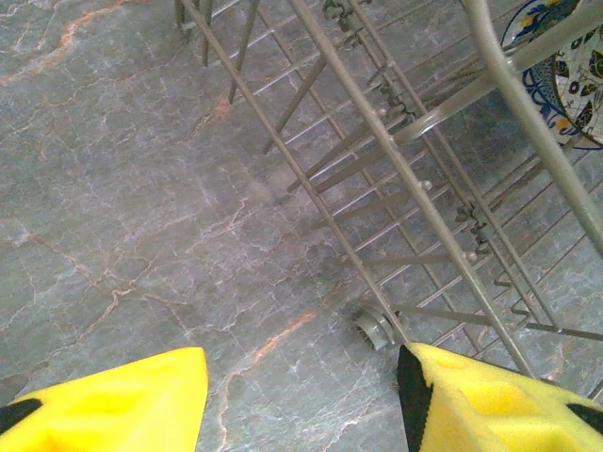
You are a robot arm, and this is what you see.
How far is point 438,51 located from point 263,156 (centimeters)? A rough figure will do.
20

does point 438,51 sit closer to the lens than point 184,36 does
No.

Please compute the straight-line distance between point 288,353 and point 156,36. (Unit: centimeters) A rough figure will do.
25

